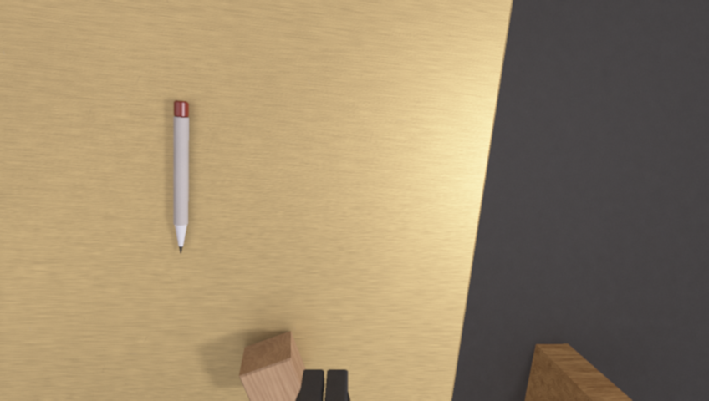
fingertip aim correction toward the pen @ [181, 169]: left 4 inches / up 1 inch
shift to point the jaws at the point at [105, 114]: left 6 inches / up 2 inches
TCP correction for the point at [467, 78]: right 3 inches / up 3 inches
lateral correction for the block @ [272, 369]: left
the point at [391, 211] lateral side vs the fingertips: right
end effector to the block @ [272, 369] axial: 4 inches
